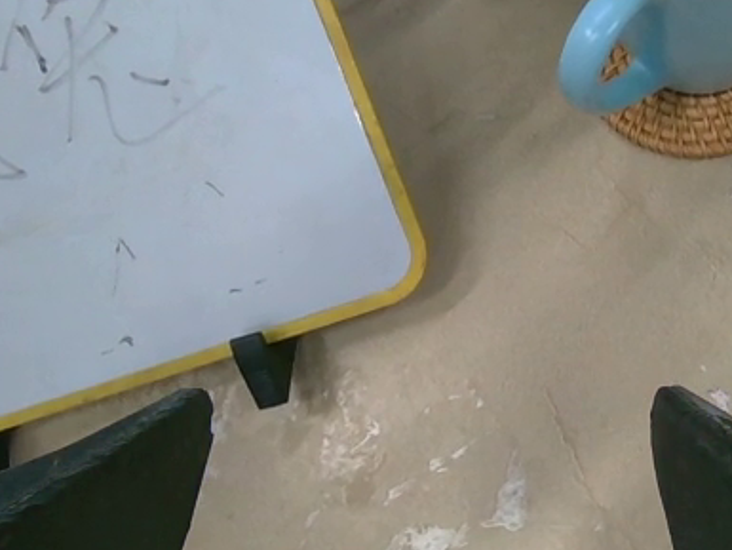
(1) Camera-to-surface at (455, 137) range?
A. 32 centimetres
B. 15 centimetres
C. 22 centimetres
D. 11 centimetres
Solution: A. 32 centimetres
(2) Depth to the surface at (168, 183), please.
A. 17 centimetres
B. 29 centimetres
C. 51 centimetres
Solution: B. 29 centimetres
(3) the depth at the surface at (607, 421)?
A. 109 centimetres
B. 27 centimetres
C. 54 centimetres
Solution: B. 27 centimetres
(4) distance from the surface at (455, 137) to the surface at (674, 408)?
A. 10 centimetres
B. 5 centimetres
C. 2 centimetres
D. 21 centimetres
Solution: D. 21 centimetres
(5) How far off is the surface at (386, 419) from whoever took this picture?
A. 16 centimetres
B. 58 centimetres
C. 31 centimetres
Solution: C. 31 centimetres
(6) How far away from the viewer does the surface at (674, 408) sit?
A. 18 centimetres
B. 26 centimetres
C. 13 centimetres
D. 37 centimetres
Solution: C. 13 centimetres
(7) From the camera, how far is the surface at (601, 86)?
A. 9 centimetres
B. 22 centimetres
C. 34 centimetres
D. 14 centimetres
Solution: B. 22 centimetres
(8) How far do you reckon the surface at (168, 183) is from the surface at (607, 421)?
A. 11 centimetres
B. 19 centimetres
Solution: B. 19 centimetres
